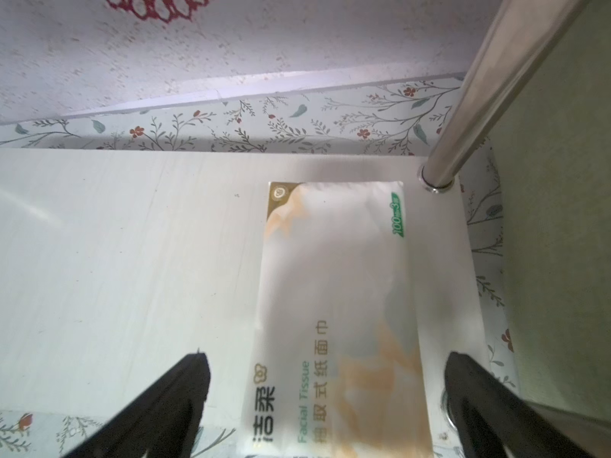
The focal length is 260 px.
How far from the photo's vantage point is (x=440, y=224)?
0.201 metres

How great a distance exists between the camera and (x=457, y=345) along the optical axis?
169mm

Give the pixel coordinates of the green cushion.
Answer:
(597, 198)

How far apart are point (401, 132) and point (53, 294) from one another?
0.372 metres

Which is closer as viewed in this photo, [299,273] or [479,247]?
[299,273]

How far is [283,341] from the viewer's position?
131 millimetres

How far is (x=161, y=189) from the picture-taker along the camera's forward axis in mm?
242

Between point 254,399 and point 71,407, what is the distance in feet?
0.489

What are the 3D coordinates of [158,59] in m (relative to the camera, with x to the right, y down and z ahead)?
(-0.195, -0.212, 0.357)

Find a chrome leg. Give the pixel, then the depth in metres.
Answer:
(475, 91), 0.141 metres

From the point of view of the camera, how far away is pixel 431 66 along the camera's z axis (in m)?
0.363

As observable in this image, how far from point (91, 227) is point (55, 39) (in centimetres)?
26.3

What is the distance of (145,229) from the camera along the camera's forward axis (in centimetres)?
22.9

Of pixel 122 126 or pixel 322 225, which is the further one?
pixel 122 126

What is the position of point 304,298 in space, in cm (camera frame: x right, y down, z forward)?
(0.0, 3.4, 13.6)

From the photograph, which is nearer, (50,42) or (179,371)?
(179,371)

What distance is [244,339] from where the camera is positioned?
18.7 centimetres

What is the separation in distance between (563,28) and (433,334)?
0.167 meters

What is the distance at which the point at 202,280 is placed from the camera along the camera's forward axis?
0.678ft
